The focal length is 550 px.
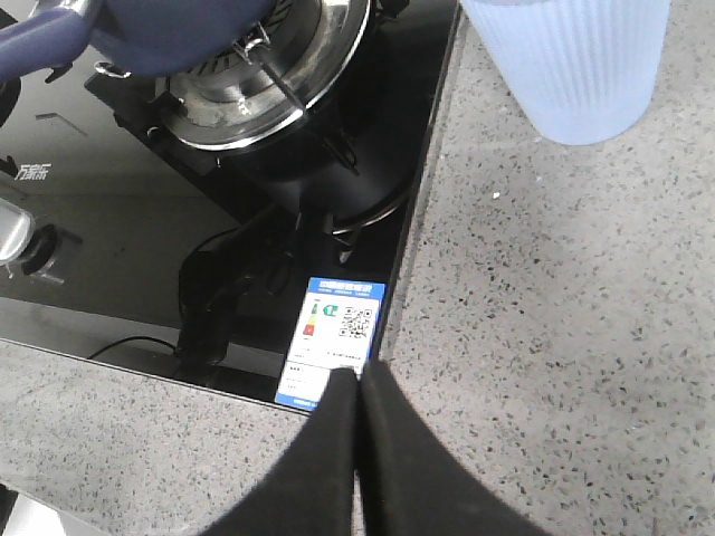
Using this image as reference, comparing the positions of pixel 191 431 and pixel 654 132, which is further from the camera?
pixel 191 431

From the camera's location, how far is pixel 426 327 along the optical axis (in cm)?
25.8

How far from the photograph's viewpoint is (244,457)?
274mm

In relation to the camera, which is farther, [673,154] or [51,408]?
[51,408]

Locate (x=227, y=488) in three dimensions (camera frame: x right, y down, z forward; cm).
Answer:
(-6.6, 11.4, 27.1)

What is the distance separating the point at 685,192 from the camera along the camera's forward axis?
0.230m

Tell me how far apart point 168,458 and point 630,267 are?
248 mm

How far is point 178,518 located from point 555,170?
0.830 feet

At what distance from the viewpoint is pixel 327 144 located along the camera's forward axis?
0.333 metres

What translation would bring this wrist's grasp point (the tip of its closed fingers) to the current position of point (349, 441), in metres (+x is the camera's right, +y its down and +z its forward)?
(-0.003, -0.004, -0.034)

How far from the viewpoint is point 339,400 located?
0.314 ft

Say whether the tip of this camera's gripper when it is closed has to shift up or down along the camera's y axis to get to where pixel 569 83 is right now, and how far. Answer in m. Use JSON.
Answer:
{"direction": "up", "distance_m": 0.099}

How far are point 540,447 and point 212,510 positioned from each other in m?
0.161

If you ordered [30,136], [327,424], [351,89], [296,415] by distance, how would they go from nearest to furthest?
1. [327,424]
2. [296,415]
3. [351,89]
4. [30,136]

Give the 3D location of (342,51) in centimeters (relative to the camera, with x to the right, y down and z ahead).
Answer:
(-1.2, -12.9, 34.6)

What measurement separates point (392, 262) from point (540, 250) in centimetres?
7.1

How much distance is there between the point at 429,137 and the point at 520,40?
0.355ft

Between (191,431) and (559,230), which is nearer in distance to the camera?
(559,230)

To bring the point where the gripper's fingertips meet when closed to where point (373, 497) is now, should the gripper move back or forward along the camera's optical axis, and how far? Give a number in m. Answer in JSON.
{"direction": "back", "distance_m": 0.037}

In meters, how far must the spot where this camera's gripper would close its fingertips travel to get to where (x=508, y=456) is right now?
0.127

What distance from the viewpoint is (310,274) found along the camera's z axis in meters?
0.298

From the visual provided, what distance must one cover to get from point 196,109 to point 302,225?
0.458 ft

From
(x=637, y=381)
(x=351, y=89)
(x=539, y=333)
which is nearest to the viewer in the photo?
(x=637, y=381)

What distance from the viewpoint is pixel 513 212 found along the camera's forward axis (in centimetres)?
26.1

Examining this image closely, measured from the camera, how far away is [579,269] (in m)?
0.236

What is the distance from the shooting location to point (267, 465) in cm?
26.7

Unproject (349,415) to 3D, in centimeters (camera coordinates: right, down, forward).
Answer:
(-0.2, 2.6, 9.0)
